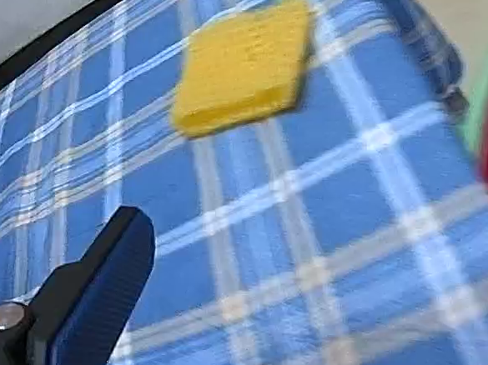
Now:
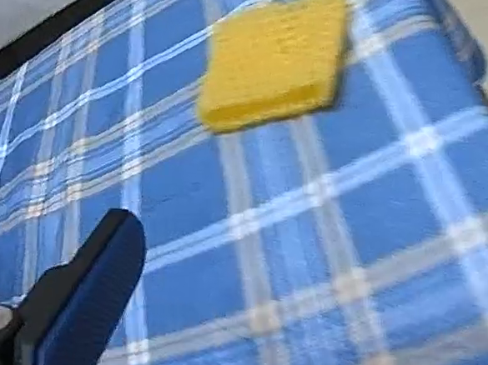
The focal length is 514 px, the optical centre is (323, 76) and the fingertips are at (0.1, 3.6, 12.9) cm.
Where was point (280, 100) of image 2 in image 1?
[247, 104]
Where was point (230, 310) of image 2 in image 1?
[203, 301]
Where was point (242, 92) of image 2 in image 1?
[211, 98]
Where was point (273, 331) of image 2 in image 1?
[242, 319]
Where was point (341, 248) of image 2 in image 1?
[304, 241]
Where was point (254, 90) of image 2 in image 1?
[222, 96]
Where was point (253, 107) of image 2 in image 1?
[221, 112]
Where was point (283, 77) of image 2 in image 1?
[249, 82]
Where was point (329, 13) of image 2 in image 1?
[294, 21]
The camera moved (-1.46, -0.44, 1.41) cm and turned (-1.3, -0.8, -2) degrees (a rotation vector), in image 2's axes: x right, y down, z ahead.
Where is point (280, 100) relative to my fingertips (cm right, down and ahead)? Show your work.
Match in image 1: (247, 104)
Lens distortion: small
Corrected for the turn = (247, 104) rotated by (1.3, 0.8, 2) degrees = (254, 90)
Disparity in x = 254 - 280 = -26 px
Pixels from centre = 254 - 323 = -69 px
Depth = (focal length * move right - pixels from centre * move ahead) / disparity = (514 * (-1.46) - (-69) * 1.41) / (-26) = (-750.44 - (-97.29)) / (-26) = -653.15 / (-26) = 25.1 cm
Right of the camera = (x - centre x) * depth / focal length = (280 - 323) * 25.1 / 514 = -2.1 cm
Down from the camera = (y - centre y) * depth / focal length = (100 - 76) * 25.1 / 514 = 1.2 cm
Offset = (right, down, depth) - fingertips = (-2.1, 1.2, 25.1) - (0.1, 3.6, 12.9) = (-2.2, -2.4, 12.2) cm
Is that point where the fingertips would close? no
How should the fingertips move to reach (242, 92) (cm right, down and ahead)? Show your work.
Match in image 1: (211, 98)
Lens distortion: small
Corrected for the turn = (211, 98) rotated by (1.3, 0.8, 2) degrees = (218, 82)
Disparity in x = 218 - 242 = -24 px
Pixels from centre = 218 - 323 = -105 px
Depth = (focal length * move right - pixels from centre * move ahead) / disparity = (514 * (-1.46) - (-105) * 1.41) / (-24) = (-750.44 - (-148.05)) / (-24) = -602.39 / (-24) = 25.1 cm
Right of the camera = (x - centre x) * depth / focal length = (242 - 323) * 25.1 / 514 = -4.0 cm
Down from the camera = (y - centre y) * depth / focal length = (92 - 76) * 25.1 / 514 = 0.8 cm
Offset = (right, down, depth) - fingertips = (-4.0, 0.8, 25.1) - (0.1, 3.6, 12.9) = (-4.1, -2.8, 12.2) cm
Is that point where the fingertips would close? no
